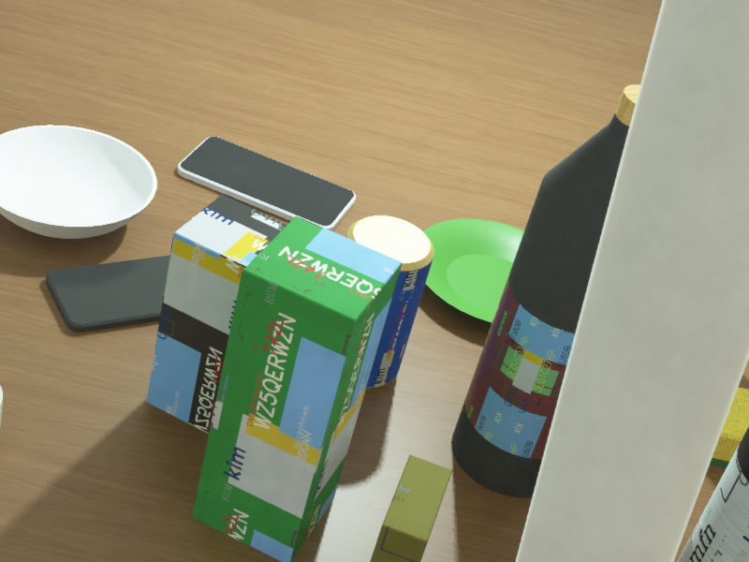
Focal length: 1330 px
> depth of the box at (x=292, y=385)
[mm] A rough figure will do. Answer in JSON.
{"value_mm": 792}
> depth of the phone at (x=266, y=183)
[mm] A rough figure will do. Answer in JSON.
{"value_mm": 1210}
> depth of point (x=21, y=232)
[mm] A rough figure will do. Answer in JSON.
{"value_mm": 1087}
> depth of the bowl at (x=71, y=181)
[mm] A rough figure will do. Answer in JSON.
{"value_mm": 1151}
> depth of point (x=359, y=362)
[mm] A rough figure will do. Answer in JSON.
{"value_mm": 808}
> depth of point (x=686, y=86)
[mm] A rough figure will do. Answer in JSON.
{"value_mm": 418}
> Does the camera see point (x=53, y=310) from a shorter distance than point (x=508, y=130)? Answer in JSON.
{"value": true}
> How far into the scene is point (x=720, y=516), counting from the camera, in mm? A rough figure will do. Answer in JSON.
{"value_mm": 831}
